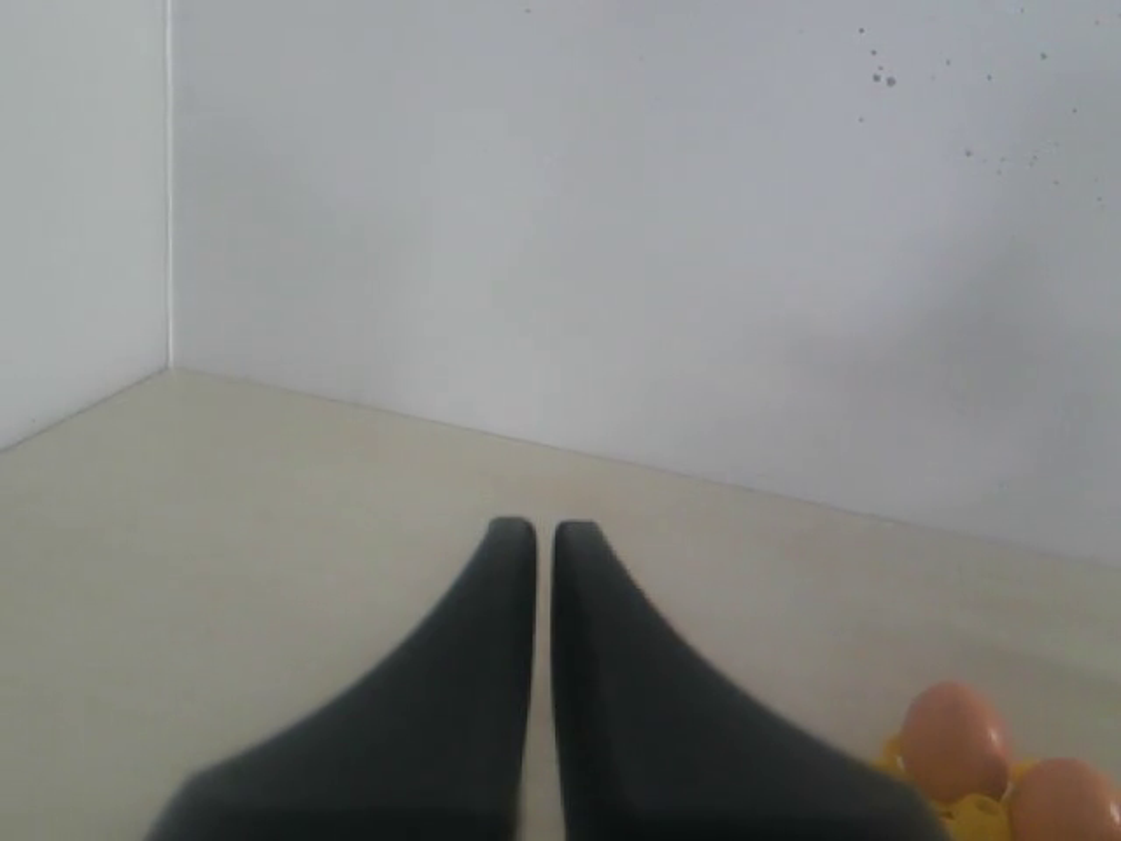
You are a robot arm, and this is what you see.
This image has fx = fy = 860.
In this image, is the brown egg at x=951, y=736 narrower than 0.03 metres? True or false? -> False
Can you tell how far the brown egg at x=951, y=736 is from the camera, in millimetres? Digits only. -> 367
